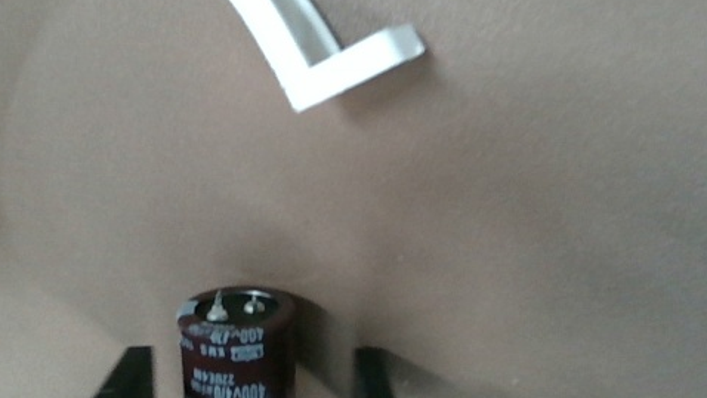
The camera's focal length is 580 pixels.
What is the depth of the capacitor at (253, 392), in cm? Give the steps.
True size ~ 2.6 cm
Edge pixels: (186, 394), (294, 392)
Apparent size = sqrt((294 - 186)**2 + (394 - 392)**2) = 108 px
Depth = focal length * true size / apparent size = 580 * 2.6 / 108 = 14.0 cm
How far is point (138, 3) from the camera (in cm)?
15.4
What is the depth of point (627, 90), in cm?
12.2
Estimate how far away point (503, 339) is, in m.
0.141
